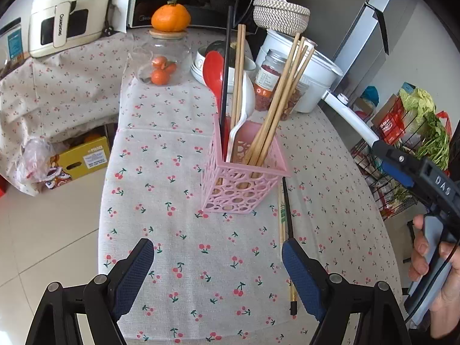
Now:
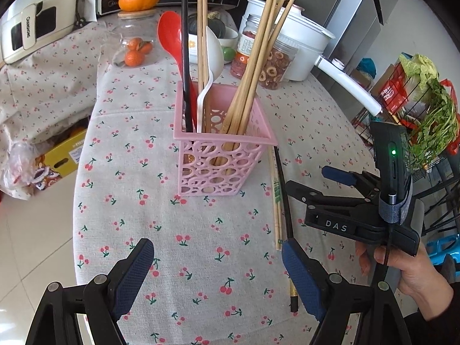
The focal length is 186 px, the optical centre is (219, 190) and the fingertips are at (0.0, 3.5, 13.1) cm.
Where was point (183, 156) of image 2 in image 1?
[217, 179]
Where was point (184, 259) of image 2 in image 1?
[205, 265]
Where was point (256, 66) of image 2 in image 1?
[278, 107]
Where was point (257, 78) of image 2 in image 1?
[278, 118]
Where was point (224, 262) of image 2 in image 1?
[237, 269]
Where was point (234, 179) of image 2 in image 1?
[251, 201]
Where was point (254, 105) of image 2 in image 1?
[274, 141]
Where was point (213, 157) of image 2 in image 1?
[240, 182]
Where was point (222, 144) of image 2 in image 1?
[250, 173]
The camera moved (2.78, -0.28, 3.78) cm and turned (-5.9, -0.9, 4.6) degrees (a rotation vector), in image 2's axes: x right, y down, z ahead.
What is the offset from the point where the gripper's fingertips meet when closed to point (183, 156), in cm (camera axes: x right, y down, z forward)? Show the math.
In image 1: (217, 179)
Lens distortion: small
Without the rotation = (217, 179) rotated by (5.9, 0.9, -4.6) degrees = (218, 160)
Shift in x = 218 − 183 = 35 px
Pixels from centre = 218 − 219 = -1 px
Depth = (focal length × move right − pixels from centre × move ahead) / shift = (186 × 2.78 − (-1) × 3.78) / 35 = (517.08 − (-3.78)) / 35 = 520.86 / 35 = 14.9 cm
Right of the camera = (x − centre x) × depth / focal length = (183 − 219) × 14.9 / 186 = -2.9 cm
Down from the camera = (y − centre y) × depth / focal length = (156 − 190) × 14.9 / 186 = -2.7 cm
Offset = (right, down, depth) − fingertips = (-2.9, -2.7, 14.9) − (0.0, 3.5, 13.1) = (-2.9, -6.2, 1.8) cm
Between the fingers? no
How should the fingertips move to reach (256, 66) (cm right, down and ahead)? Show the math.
In image 1: (278, 107)
Lens distortion: large, but it has little effect on this depth
Without the rotation = (278, 107) rotated by (5.9, 0.9, -4.6) degrees = (277, 77)
Shift in x = 277 − 256 = 21 px
Pixels from centre = 277 − 219 = 58 px
Depth = (focal length × move right − pixels from centre × move ahead) / shift = (186 × 2.78 − 58 × 3.78) / 21 = (517.08 − 219.24) / 21 = 297.84 / 21 = 14.2 cm
Right of the camera ≈ 3.4 cm
Down from the camera ≈ -11.5 cm
Offset = (right, down, depth) − fingertips = (3.4, -11.5, 14.2) − (0.0, 3.5, 13.1) = (3.4, -15.0, 1.1) cm
Between the fingers? no
